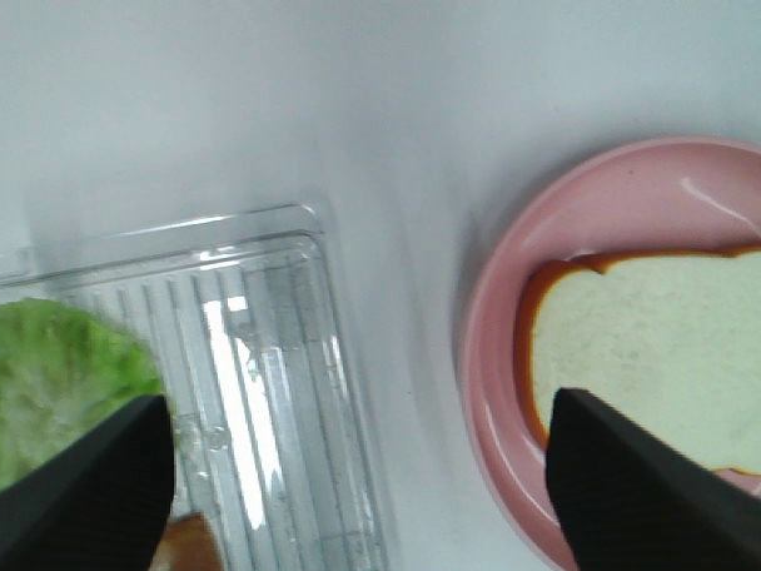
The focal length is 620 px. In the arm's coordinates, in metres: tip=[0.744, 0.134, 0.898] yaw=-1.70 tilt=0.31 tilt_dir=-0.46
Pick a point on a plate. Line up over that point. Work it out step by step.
Plate: pixel (658, 193)
Going straight down, the gripper lands at: (313, 314)
Gap right in the picture: about 0.161 m
Gap up in the picture: about 0.059 m
Picture right, in the arm's axes = (cos(yaw), sin(yaw)) = (cos(-1.70), sin(-1.70)) = (-0.129, -0.992)
Picture up, in the arm's axes = (-sin(yaw), cos(yaw)) = (0.992, -0.129)
Move = gap right * picture right + gap up * picture up = 0.161 * (-0.129, -0.992) + 0.059 * (0.992, -0.129) = (0.038, -0.167) m
Target = tip + move = (0.744, 0.134) + (0.038, -0.167) = (0.782, -0.033) m
Length of the move = sqrt(0.038^2 + (-0.167)^2) = 0.171 m
Already lined up (within 0.02 m)? 0.171 >= 0.02, so no
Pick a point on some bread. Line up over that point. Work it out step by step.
Bread: pixel (651, 331)
Going straight down, the gripper lands at: (313, 314)
Gap right in the picture: about 0.147 m
Gap up in the picture: about -0.002 m
Picture right, in the arm's axes = (cos(yaw), sin(yaw)) = (cos(-1.70), sin(-1.70)) = (-0.129, -0.992)
Picture up, in the arm's axes = (-sin(yaw), cos(yaw)) = (0.992, -0.129)
Move = gap right * picture right + gap up * picture up = 0.147 * (-0.129, -0.992) + (-0.002) * (0.992, -0.129) = (-0.021, -0.146) m
Target = tip + move = (0.744, 0.134) + (-0.021, -0.146) = (0.723, -0.012) m
Length of the move = sqrt((-0.021)^2 + (-0.146)^2) = 0.148 m
Already lined up (within 0.02 m)? 0.148 >= 0.02, so no
